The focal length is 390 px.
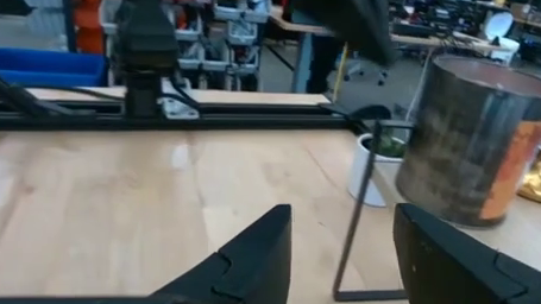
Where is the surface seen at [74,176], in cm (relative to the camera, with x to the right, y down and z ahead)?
(-23.6, 3.0, 48.7)

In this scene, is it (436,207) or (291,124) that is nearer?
(436,207)

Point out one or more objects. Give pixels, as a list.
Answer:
- small white cup (360,169)

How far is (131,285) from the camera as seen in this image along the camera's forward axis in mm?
349

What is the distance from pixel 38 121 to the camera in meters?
0.569

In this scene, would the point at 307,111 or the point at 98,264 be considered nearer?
the point at 98,264

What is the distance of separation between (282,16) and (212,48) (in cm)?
44.4

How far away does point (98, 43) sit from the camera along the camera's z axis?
8.010 ft

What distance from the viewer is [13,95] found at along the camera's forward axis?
548 mm

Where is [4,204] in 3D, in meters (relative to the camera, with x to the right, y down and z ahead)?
(-0.278, 0.056, 0.427)

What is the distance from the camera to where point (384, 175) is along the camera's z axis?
0.903 feet

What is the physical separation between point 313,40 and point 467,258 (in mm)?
2595

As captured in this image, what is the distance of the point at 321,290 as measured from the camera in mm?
365

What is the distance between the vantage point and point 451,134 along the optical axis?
214 millimetres

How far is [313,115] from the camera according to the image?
708 millimetres

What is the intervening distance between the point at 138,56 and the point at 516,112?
0.487 meters

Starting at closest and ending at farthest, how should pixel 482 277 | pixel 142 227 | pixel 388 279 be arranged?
1. pixel 482 277
2. pixel 388 279
3. pixel 142 227

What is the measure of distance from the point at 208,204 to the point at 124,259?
0.384ft
